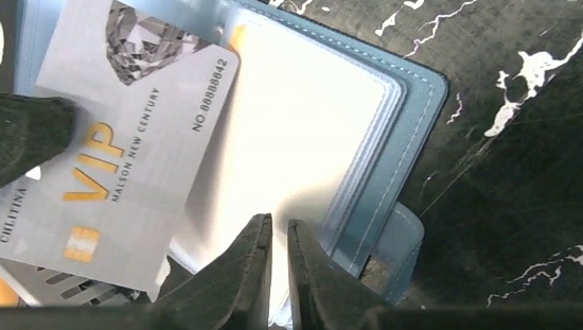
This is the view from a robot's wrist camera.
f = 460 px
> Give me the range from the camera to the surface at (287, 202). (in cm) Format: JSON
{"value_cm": 15.1}
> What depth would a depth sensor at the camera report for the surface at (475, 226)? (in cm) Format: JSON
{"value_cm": 13.9}
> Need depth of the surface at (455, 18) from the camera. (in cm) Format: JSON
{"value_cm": 13.0}
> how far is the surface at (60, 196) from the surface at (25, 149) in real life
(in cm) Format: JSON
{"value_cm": 1.9}
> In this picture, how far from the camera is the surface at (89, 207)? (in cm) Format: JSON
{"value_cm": 14.2}
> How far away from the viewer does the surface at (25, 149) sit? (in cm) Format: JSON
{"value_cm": 12.8}
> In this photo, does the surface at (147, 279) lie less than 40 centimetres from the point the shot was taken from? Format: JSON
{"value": true}
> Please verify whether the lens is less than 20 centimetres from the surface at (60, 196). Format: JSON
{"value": true}
